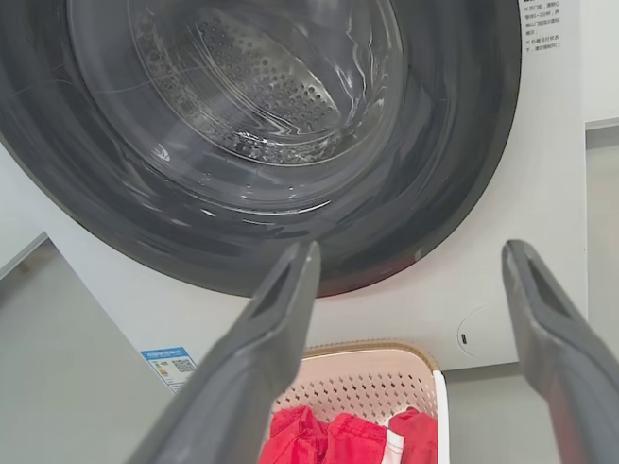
Looking through the camera, the surface at [272, 108] is about 19.8 in away.
Of the surface at [616, 172] and the surface at [373, 70], the one sitting further away is the surface at [616, 172].
The distance between the lens and the surface at [513, 180] is 16.8 in.
Measured from the camera, the surface at [513, 143] is 16.2 in away.
In the real scene, the surface at [373, 70] and the surface at [563, 146] are separated by 7.6 in, point to point.
The distance between the camera and the surface at [563, 146] comes out to 15.8 in.
The surface at [272, 108] and the surface at [9, 12] sit about 8.7 in from each other.
The distance between the lens and the surface at [9, 12] is 17.8 in.
